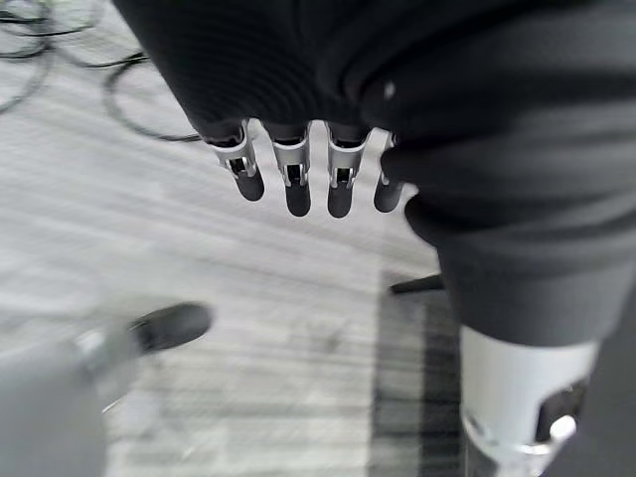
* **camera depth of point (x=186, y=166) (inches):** 23.9
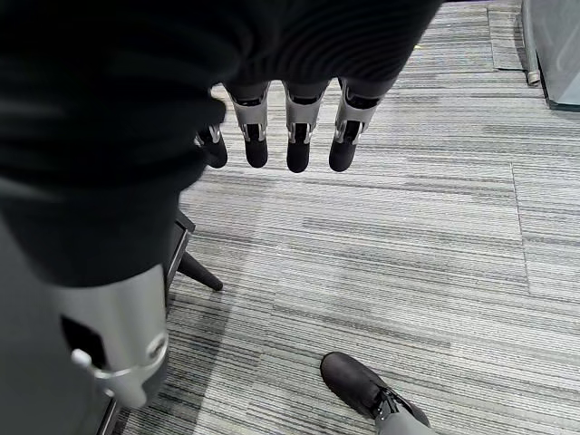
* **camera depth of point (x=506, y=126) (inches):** 27.1
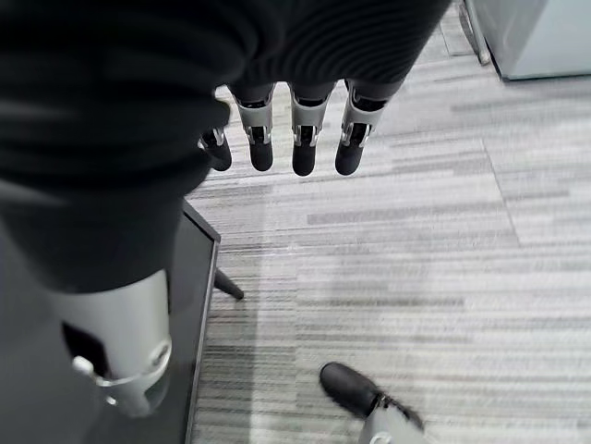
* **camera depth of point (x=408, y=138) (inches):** 30.4
